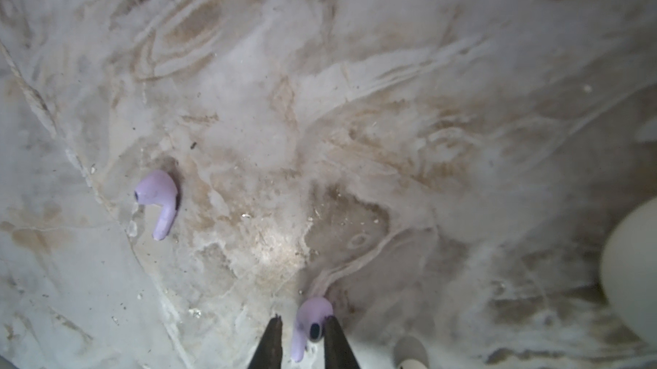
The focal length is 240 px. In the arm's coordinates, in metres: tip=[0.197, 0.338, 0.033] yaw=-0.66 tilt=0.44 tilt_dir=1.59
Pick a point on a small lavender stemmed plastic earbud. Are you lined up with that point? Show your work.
Small lavender stemmed plastic earbud: pixel (314, 310)
Where the gripper would land: (308, 312)
Gap right in the picture ~ 0.002 m
Gap up in the picture ~ 0.002 m
Picture right, in the arm's axes = (cos(yaw), sin(yaw)) = (cos(-0.66), sin(-0.66)) = (0.790, -0.613)
Picture up, in the arm's axes = (-sin(yaw), cos(yaw)) = (0.613, 0.790)
Move = gap right * picture right + gap up * picture up = 0.002 * (0.790, -0.613) + 0.002 * (0.613, 0.790) = (0.003, 0.000) m
New position = tip + move = (0.197, 0.338) + (0.003, 0.000) = (0.200, 0.338) m
Distance to move = sqrt(0.003**2 + 0.000**2) = 0.003 m
Lined up (within 0.02 m)? 0.003 < 0.02, so yes
